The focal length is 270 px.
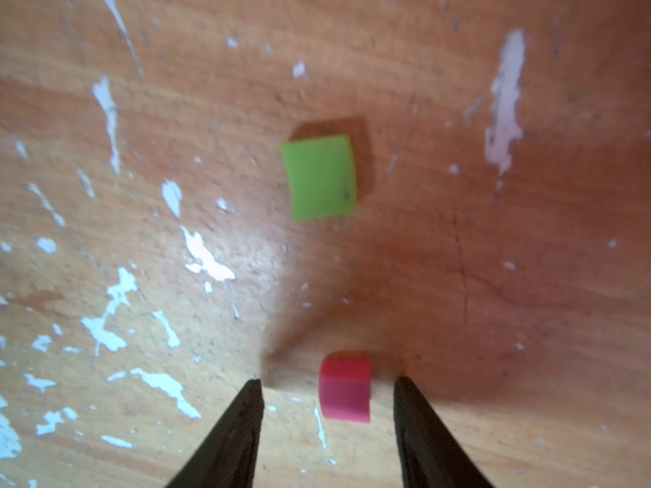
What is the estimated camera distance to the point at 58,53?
0.234ft

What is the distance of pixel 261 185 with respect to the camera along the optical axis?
0.077m

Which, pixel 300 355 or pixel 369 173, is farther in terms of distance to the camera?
pixel 300 355

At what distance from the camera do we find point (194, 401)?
11.2cm

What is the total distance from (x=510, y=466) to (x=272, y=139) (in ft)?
0.452

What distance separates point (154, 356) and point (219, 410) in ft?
0.107

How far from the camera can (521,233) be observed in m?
0.073

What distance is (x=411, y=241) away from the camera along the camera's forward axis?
7.8 cm

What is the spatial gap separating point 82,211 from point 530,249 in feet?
0.442

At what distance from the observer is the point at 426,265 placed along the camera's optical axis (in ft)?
0.262

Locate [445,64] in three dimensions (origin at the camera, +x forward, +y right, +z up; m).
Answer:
(0.062, 0.028, 0.039)

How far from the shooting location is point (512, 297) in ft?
0.262

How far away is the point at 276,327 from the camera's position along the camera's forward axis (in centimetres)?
9.4

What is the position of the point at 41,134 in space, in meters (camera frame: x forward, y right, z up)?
(0.080, -0.083, 0.030)

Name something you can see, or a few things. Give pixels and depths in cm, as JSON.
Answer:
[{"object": "pink cover", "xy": [345, 391], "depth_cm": 9.0}]

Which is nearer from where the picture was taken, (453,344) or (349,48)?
(349,48)

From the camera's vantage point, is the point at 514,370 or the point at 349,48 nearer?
the point at 349,48

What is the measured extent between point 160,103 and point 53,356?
0.109 m
